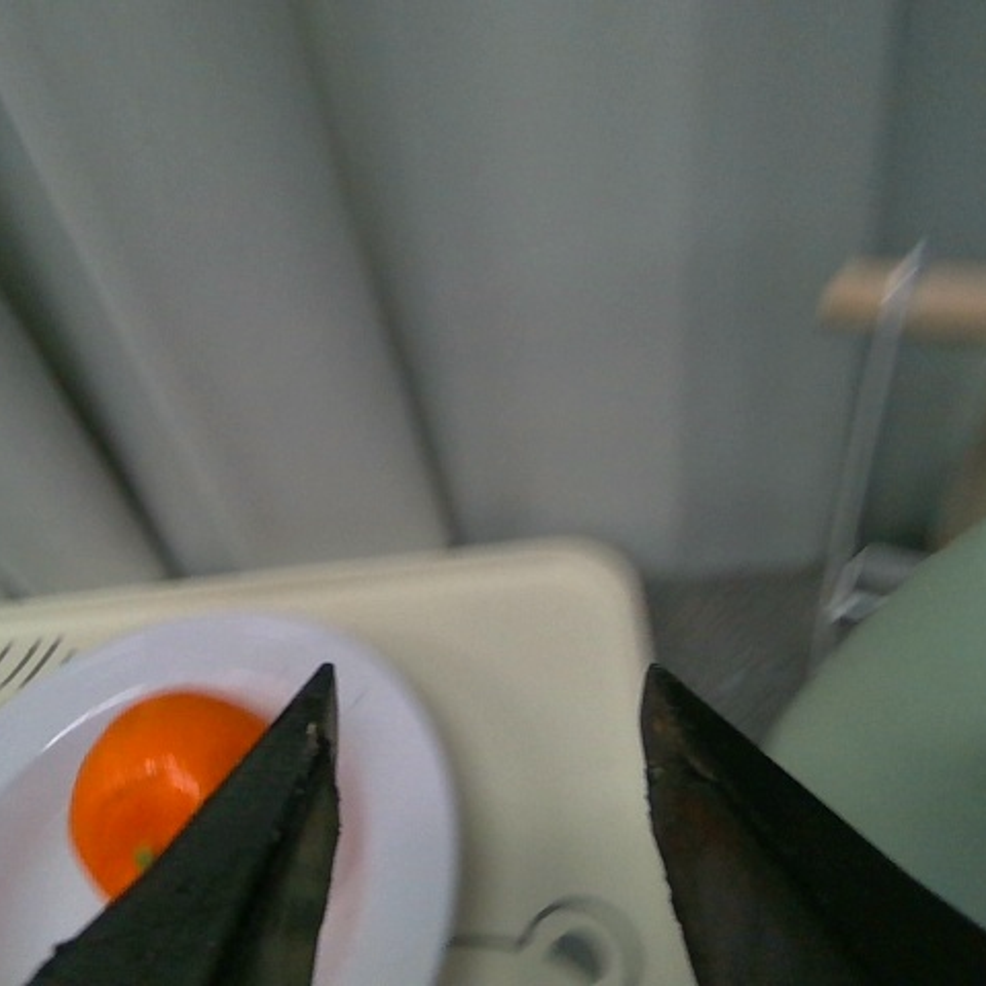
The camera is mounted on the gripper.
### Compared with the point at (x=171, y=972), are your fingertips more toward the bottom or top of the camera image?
top

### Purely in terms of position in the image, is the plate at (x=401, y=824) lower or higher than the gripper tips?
lower

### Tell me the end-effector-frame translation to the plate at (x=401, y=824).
left by 0.010 metres; down by 0.171 metres; forward by 0.115 metres

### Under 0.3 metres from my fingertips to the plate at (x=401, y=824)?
yes

